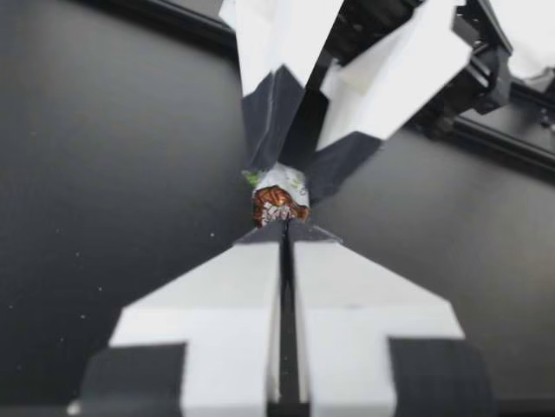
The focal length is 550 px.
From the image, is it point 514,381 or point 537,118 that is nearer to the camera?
point 514,381

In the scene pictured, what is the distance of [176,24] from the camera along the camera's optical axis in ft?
1.986

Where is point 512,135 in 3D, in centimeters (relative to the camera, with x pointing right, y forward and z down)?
(24.7, 62.9, -8.0)

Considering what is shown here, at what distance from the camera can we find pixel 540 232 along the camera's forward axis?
1.780 feet

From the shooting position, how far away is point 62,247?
36.4cm

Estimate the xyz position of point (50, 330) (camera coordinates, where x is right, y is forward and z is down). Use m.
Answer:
(-0.142, 0.322, 0.073)

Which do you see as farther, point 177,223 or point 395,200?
point 395,200

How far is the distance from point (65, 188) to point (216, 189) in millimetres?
112

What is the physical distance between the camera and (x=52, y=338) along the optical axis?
0.318 metres

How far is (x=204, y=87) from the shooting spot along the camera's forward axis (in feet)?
1.780

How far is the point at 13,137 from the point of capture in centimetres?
41.9

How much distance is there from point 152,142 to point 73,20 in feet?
0.633

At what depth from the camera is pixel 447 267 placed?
0.465m

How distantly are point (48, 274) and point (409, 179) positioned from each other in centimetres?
33.5

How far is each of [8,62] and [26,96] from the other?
49mm

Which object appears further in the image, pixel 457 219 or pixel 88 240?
pixel 457 219

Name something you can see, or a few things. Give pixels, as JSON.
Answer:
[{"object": "brown twist", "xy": [277, 204]}]

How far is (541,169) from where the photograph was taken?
24.76 inches
